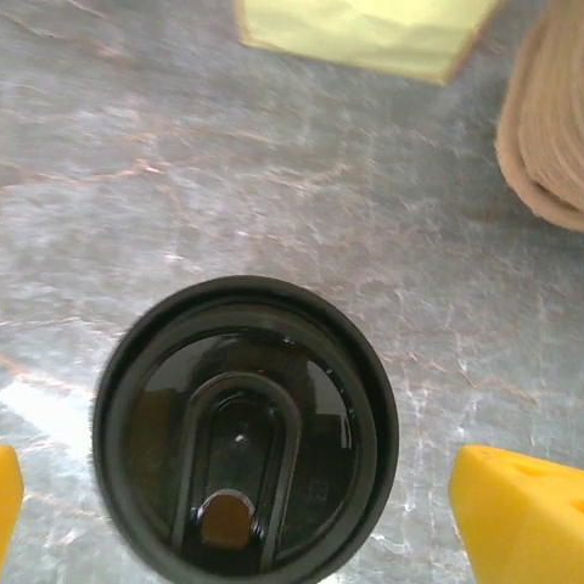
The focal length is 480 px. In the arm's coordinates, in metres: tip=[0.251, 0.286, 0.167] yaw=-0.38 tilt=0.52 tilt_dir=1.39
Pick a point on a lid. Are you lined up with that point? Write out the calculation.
Lid: at (246, 469)
Where the gripper would land: (248, 430)
Error right in the image ≈ 0.000 m
Error up in the image ≈ -0.011 m
Image right, in the arm's axes = (cos(yaw), sin(yaw)) = (cos(-0.38), sin(-0.38)) = (0.929, -0.371)
Image up, in the arm's axes = (-sin(yaw), cos(yaw)) = (0.371, 0.929)
Move = error right * image right + error up * image up = 0.000 * (0.929, -0.371) + (-0.011) * (0.371, 0.929) = (-0.004, -0.010) m
Target = tip + move = (0.251, 0.286) + (-0.004, -0.010) = (0.247, 0.276) m
Distance to move = sqrt((-0.004)^2 + (-0.010)^2) = 0.011 m
Lined up (within 0.02 m)? 0.011 < 0.02, so yes
